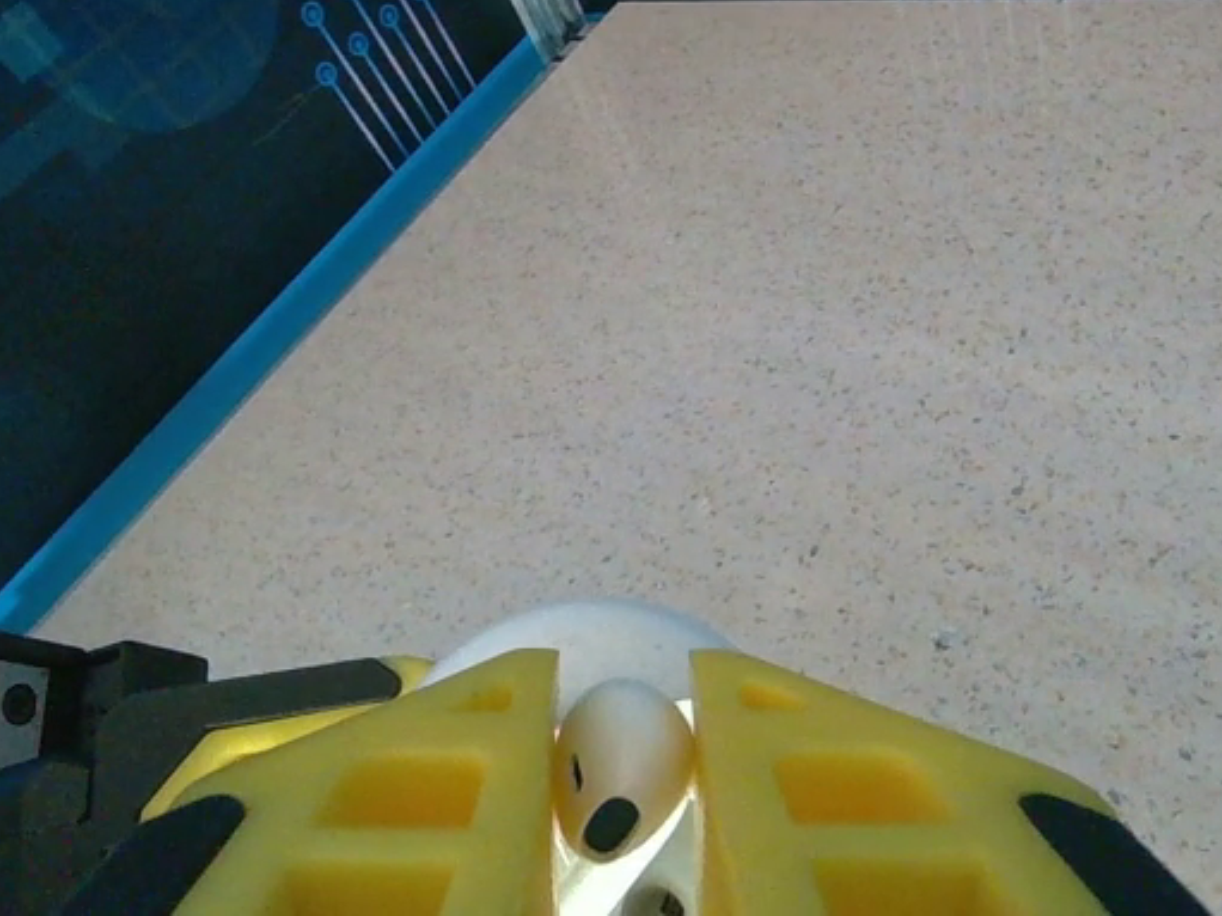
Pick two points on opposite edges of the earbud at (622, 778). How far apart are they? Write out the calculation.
Physical size ≈ 1.5 cm
Endpoints: (622, 680), (622, 855)
Apparent size = 855 − 680 = 175 px
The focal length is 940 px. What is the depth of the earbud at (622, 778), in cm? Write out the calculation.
Distance from the camera = focal length × physical size / apparent size = 940 × 1.5 / 175 = 8.1 cm
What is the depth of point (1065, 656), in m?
0.330
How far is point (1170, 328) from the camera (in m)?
0.400
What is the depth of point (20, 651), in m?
0.141
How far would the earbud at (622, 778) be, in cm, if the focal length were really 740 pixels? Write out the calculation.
Distance from the camera = focal length × physical size / apparent size = 740 × 1.5 / 175 = 6.3 cm
